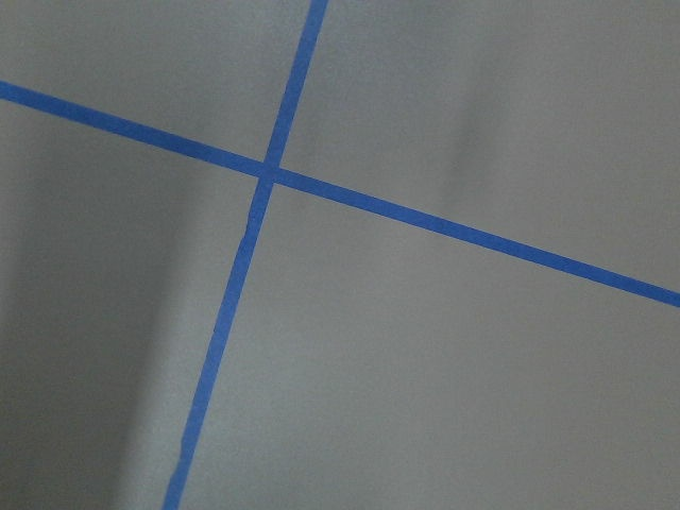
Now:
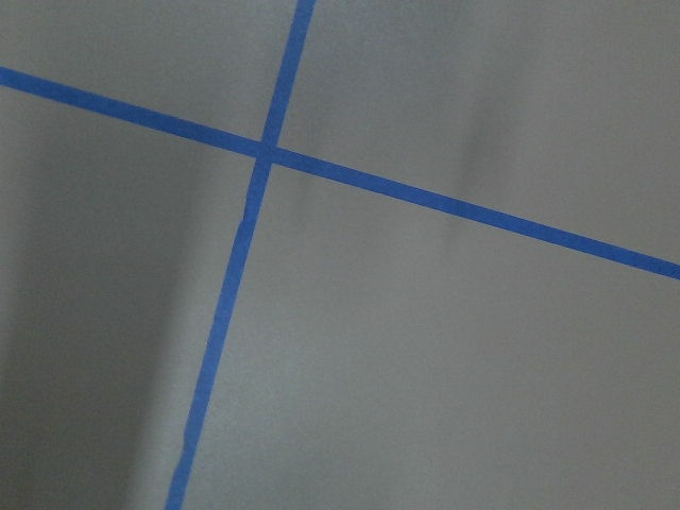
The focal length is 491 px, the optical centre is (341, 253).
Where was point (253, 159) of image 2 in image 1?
[256, 179]
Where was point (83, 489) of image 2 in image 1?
[79, 497]
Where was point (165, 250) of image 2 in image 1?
[168, 263]
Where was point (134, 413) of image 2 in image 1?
[132, 422]
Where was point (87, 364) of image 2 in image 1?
[88, 374]
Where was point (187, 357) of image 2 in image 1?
[186, 367]
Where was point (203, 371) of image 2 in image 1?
[201, 381]
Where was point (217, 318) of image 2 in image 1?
[216, 330]
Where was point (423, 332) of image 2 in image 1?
[412, 345]
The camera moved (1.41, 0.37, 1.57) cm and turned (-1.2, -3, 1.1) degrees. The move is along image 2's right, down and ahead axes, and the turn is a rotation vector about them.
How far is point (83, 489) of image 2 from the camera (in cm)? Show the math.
In image 1: (79, 497)
Lens distortion: small
Without the rotation = (79, 497) rotated by (1.2, 3, -1.1) degrees = (118, 483)
Shift in x = 118 - 83 = 35 px
Pixels from centre = 118 - 341 = -223 px
Depth = (focal length * move right - pixels from centre * move ahead) / shift = (491 * 1.41 - (-223) * 1.57) / 35 = (692.31 - (-350.11)) / 35 = 1042.42 / 35 = 29.8 cm
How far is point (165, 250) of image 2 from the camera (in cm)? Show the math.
In image 1: (168, 263)
Lens distortion: small
Without the rotation = (168, 263) rotated by (1.2, 3, -1.1) degrees = (197, 256)
Shift in x = 197 - 165 = 32 px
Pixels from centre = 197 - 341 = -144 px
Depth = (focal length * move right - pixels from centre * move ahead) / shift = (491 * 1.41 - (-144) * 1.57) / 32 = (692.31 - (-226.08)) / 32 = 918.39 / 32 = 28.7 cm
